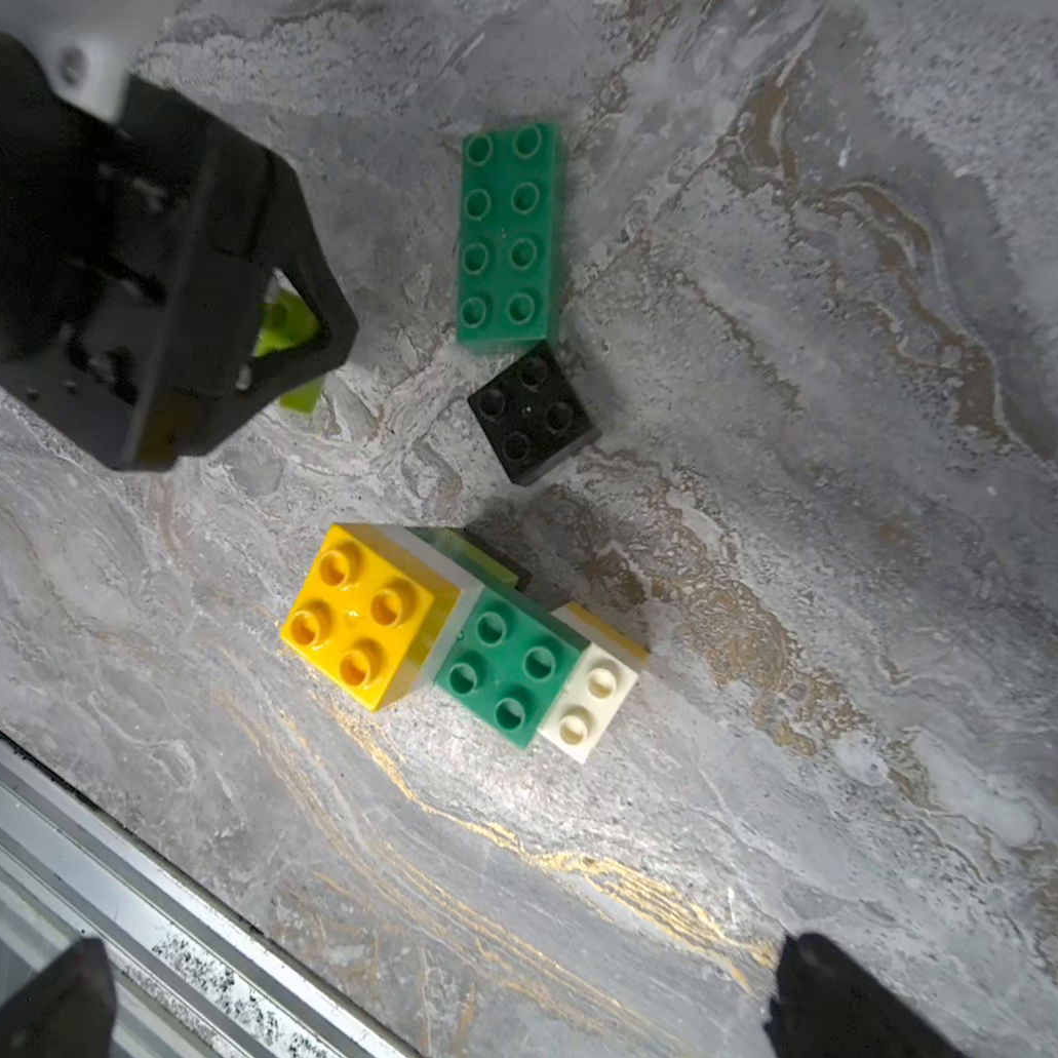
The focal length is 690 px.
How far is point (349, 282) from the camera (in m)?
0.270
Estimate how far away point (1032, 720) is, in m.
0.200
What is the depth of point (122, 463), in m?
0.155
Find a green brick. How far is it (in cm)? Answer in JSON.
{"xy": [509, 186], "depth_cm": 22.9}
